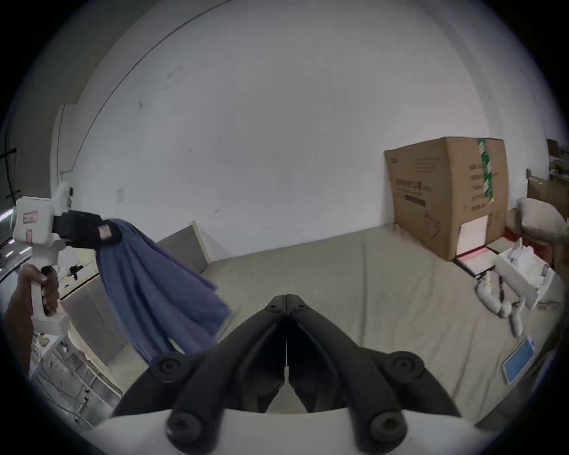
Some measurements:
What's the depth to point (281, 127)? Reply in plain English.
Point (281, 127) sits about 0.981 m away.
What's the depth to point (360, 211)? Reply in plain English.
Point (360, 211) sits about 1.075 m away.
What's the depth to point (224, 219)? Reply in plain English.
Point (224, 219) sits about 1.243 m away.
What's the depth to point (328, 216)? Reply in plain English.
Point (328, 216) sits about 1.117 m away.
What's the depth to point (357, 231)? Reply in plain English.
Point (357, 231) sits about 1.097 m away.
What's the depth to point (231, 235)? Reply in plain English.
Point (231, 235) sits about 1.277 m away.
